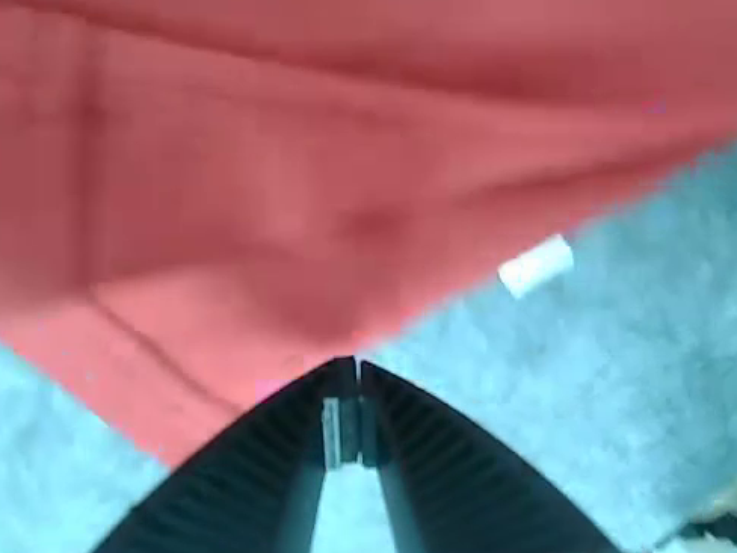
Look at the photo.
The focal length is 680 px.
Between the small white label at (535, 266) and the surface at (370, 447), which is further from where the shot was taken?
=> small white label at (535, 266)
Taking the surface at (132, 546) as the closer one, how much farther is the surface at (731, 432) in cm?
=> 11
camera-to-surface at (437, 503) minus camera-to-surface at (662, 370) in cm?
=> -8
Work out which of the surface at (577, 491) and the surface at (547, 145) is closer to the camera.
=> surface at (547, 145)
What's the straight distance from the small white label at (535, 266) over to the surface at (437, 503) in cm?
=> 6
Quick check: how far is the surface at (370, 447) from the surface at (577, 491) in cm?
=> 10
